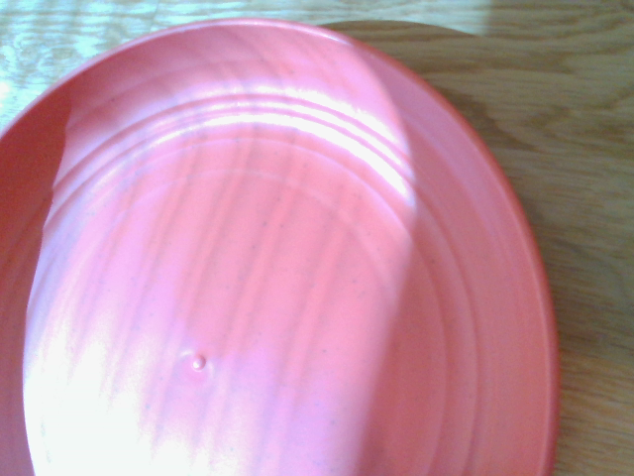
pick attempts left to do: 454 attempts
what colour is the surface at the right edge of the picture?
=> light brown
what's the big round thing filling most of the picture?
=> it's a plastic plate.
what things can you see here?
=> a pink plate and a wooden table
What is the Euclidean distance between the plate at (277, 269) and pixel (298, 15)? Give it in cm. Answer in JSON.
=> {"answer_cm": 8.6}
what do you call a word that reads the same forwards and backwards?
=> it's called a palindrome.
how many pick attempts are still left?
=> there are 454 attempts left.
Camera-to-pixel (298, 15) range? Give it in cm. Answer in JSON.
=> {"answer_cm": 20.1}
